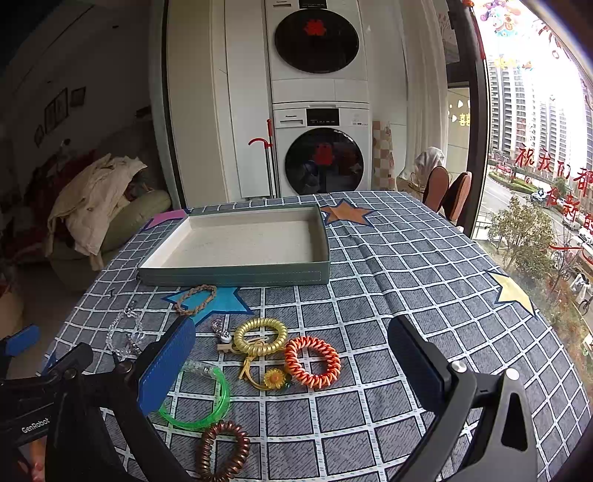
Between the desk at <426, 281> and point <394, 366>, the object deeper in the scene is the desk at <426, 281>.
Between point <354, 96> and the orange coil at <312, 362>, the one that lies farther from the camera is point <354, 96>.
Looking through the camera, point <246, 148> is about 131.6 centimetres away.
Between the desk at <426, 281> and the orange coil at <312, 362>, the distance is 19.9 centimetres.
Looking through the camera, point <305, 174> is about 136.4 centimetres away.
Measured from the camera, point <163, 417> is 14.5 centimetres away.
